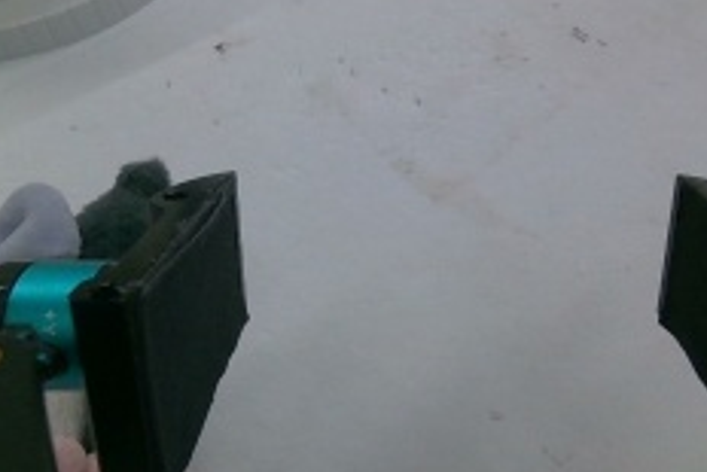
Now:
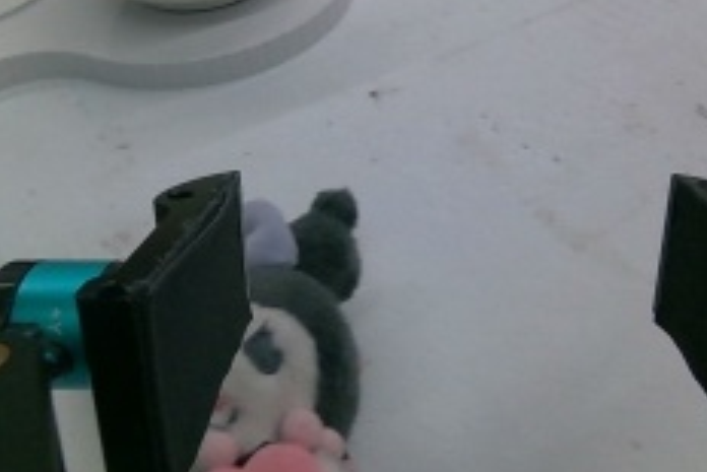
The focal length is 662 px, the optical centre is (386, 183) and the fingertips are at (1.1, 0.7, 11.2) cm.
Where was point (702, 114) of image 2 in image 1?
[578, 37]
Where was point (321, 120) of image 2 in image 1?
[159, 82]
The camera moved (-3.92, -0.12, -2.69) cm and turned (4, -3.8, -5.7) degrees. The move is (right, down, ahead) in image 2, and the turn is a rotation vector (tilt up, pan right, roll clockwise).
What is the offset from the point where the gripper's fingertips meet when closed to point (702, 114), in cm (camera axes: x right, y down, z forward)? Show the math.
Same point in image 1: (578, 37)
Lens distortion: small
Without the rotation = (578, 37) rotated by (-4, 3.8, 5.7) degrees = (635, 104)
Disparity in x = 635 - 702 = -67 px
Pixels from centre = 635 - 386 = 249 px
Depth = (focal length × move right - pixels from centre × move ahead) / disparity = (662 × (-3.92) - 249 × (-2.69)) / (-67) = (-2595.04 - (-669.81)) / (-67) = -1925.23 / (-67) = 28.7 cm
Right of the camera = (x - centre x) × depth / focal length = (702 - 386) × 28.7 / 662 = 13.7 cm
Down from the camera = (y - centre y) × depth / focal length = (114 - 183) × 28.7 / 662 = -3.0 cm
Offset = (right, down, depth) - fingertips = (13.7, -3.0, 28.7) - (1.1, 0.7, 11.2) = (12.6, -3.7, 17.5) cm
Would closing now pinch that exact spot? no
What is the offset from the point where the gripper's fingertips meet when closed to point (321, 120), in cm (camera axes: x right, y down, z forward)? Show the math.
Same point in image 1: (159, 82)
Lens distortion: small
Without the rotation = (159, 82) rotated by (-4, 3.8, 5.7) degrees = (217, 111)
Disparity in x = 217 - 321 = -104 px
Pixels from centre = 217 - 386 = -169 px
Depth = (focal length × move right - pixels from centre × move ahead) / disparity = (662 × (-3.92) - (-169) × (-2.69)) / (-104) = (-2595.04 - 454.61) / (-104) = -3049.65 / (-104) = 29.3 cm
Right of the camera = (x - centre x) × depth / focal length = (321 - 386) × 29.3 / 662 = -2.9 cm
Down from the camera = (y - centre y) × depth / focal length = (120 - 183) × 29.3 / 662 = -2.8 cm
Offset = (right, down, depth) - fingertips = (-2.9, -2.8, 29.3) - (1.1, 0.7, 11.2) = (-4.0, -3.5, 18.1) cm
Would closing now pinch that exact spot? no
